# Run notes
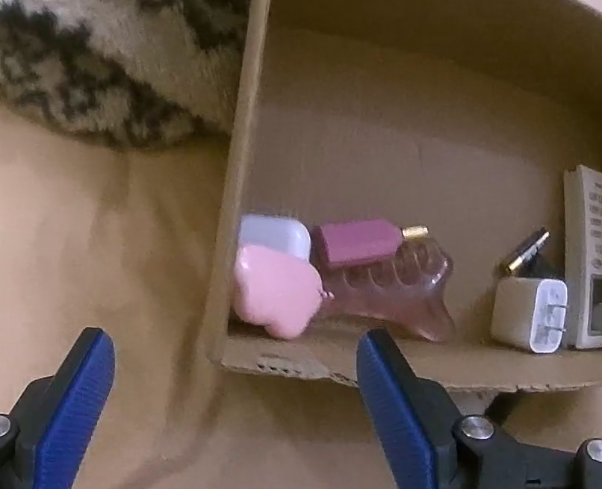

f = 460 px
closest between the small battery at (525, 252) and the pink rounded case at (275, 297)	the pink rounded case
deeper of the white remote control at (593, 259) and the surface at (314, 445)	the white remote control at (593, 259)
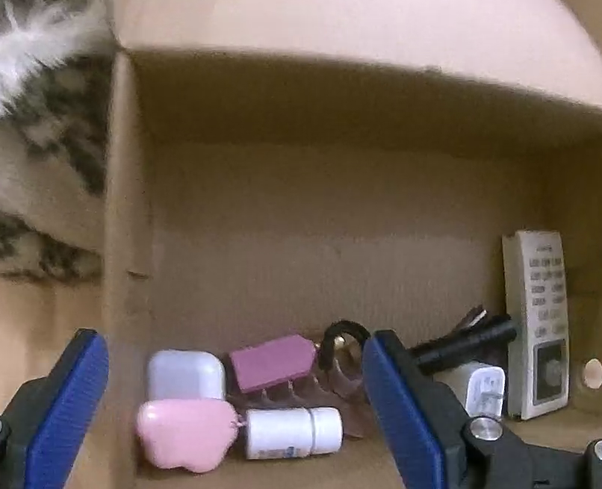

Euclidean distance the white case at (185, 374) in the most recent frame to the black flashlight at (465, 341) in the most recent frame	0.16 metres
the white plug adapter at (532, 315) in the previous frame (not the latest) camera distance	0.24 metres
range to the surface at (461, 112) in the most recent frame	0.22 metres
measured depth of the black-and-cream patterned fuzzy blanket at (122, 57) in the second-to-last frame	0.21 metres
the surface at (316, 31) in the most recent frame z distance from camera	0.17 metres
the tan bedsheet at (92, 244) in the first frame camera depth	0.23 metres
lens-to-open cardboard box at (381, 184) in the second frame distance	0.28 metres
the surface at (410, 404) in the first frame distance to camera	0.09 metres
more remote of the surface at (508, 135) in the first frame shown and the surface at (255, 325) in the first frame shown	the surface at (508, 135) in the first frame shown
